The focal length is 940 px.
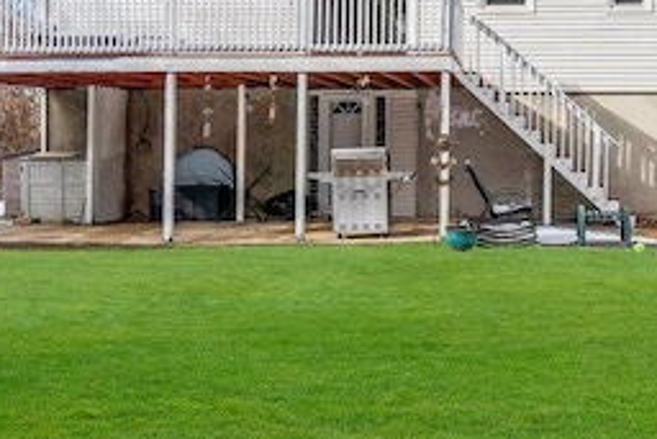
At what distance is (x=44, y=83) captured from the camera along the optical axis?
14649 mm

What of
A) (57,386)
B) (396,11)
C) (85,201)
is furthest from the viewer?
(85,201)

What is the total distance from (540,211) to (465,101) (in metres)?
2.09

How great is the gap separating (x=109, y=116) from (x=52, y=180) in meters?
1.36

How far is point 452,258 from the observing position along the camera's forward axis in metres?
10.4

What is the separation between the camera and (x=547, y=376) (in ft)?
16.6

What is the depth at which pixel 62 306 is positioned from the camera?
25.6 ft

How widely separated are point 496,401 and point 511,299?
306 cm

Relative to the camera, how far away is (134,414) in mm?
4604

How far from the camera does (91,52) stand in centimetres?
1278

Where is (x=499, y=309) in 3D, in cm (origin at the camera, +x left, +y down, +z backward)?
(-131, 68, -710)

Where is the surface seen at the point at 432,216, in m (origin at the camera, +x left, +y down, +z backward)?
(-1.68, -0.05, -14.94)

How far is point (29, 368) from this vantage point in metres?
5.62

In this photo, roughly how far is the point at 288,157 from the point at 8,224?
4286 mm

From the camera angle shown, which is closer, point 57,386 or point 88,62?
point 57,386

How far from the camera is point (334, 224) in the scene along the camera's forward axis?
12.5 m

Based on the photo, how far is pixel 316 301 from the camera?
764 cm

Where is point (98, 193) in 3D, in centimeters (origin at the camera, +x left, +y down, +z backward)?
(343, -43, -1495)

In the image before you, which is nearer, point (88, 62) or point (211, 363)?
point (211, 363)

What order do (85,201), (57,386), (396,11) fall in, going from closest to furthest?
(57,386) → (396,11) → (85,201)

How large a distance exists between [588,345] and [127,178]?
37.7ft

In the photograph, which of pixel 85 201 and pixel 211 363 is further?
pixel 85 201

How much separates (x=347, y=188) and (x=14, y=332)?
20.5 feet
